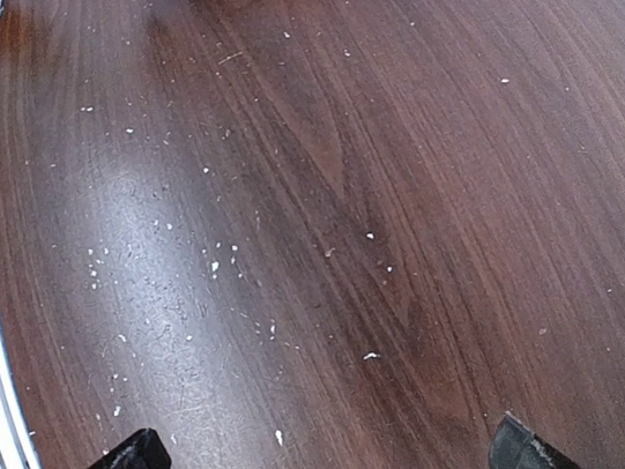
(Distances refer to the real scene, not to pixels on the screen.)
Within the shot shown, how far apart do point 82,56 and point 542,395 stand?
427 millimetres

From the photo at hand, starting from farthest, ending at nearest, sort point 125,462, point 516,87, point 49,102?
point 49,102, point 516,87, point 125,462

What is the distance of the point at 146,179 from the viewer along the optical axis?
0.240 meters

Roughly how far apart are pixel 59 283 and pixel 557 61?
15.62 inches

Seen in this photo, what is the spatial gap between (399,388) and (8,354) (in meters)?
0.272

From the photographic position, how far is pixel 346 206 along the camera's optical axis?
0.737ft

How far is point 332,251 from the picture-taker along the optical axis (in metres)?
0.219

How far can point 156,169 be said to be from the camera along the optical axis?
0.791 feet

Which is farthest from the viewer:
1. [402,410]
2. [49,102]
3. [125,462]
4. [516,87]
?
[49,102]

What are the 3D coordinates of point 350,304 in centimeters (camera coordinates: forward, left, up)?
(21.1, -2.1, -3.8)

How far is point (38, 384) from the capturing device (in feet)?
0.696

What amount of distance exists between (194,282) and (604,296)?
25.4 cm

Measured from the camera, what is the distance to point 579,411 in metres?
0.182

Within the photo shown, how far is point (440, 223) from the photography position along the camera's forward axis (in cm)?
21.8

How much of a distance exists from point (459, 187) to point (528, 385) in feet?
0.409

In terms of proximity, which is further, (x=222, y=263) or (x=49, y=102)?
(x=49, y=102)

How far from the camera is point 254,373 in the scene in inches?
8.09

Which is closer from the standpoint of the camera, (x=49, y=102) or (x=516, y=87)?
(x=516, y=87)

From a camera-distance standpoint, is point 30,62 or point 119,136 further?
point 30,62

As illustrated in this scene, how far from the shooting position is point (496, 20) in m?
0.253

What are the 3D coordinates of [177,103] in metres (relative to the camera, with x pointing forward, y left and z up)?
(0.253, 0.094, 0.092)

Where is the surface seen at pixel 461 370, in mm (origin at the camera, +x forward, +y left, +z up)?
(197, -82, -75)

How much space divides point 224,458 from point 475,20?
0.346 m
